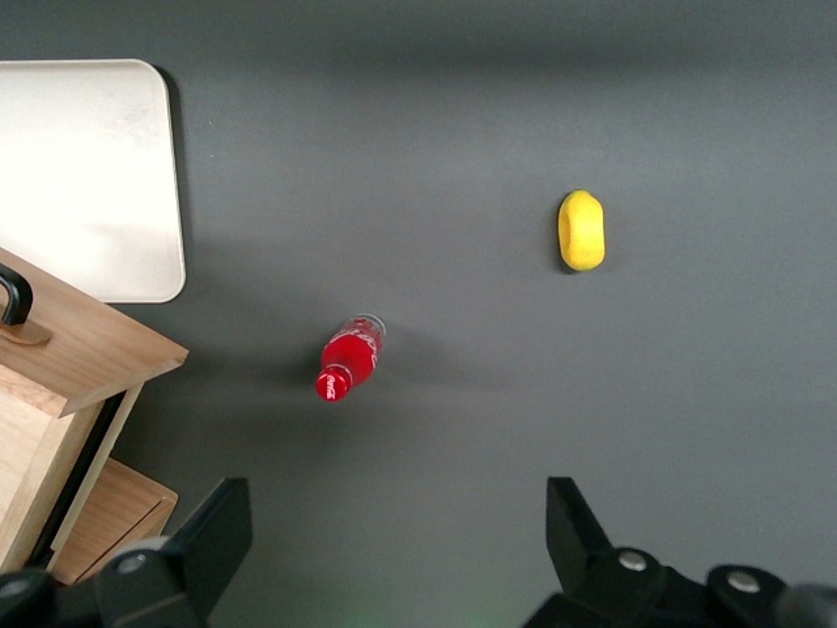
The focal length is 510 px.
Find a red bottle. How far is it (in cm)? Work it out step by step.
Location: (349, 357)
Edges: (330, 338), (369, 377)
Size in the image = sqrt((369 - 330)^2 + (377 - 338)^2) = 55 px
Real size ≈ 5.4 cm
Distance = focal length * real size / size in the image = 510 * 5.4 / 55 = 50.1 cm
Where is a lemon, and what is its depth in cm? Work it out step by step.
Location: (582, 230)
Edges: (578, 190), (582, 271)
Size in the image = sqrt((582 - 578)^2 + (271 - 190)^2) = 81 px
Real size ≈ 8.8 cm
Distance = focal length * real size / size in the image = 510 * 8.8 / 81 = 55.4 cm
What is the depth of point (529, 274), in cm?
58.7
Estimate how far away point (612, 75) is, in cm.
54.4
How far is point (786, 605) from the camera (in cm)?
8.2
